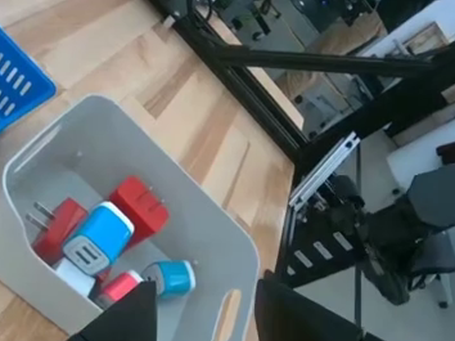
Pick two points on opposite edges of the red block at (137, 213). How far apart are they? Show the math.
True span: about 4.5 cm
Endpoints: (121, 185), (150, 235)
Span in pixels = sqrt((150 - 121)^2 + (235 - 185)^2) = 58 px
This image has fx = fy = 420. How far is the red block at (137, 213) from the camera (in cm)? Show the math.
Depth = focal length * true span / span in pixels = 420 * 4.5 / 58 = 32.6 cm
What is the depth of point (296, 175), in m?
0.703
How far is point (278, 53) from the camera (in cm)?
62.4
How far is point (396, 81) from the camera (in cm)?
62.0
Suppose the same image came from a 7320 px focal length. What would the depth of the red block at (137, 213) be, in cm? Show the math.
Depth = focal length * true span / span in pixels = 7320 * 4.5 / 58 = 567.9 cm
